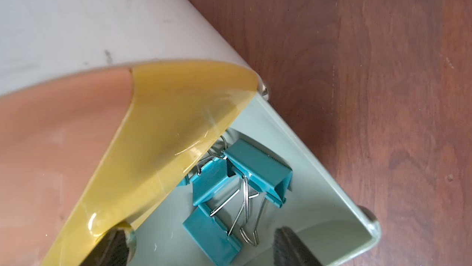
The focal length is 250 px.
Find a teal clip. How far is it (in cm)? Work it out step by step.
Pixel: (266, 173)
Edge pixels: (232, 145), (286, 190)
Size in pixels = √((286 - 232)² + (190 - 145)²) = 70 px
Actual size ≈ 5.4 cm
Distance = focal length × actual size / size in pixels = 250 × 5.4 / 70 = 19.3 cm
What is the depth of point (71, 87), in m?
0.061
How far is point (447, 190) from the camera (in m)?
0.162
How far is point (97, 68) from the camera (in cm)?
6.5
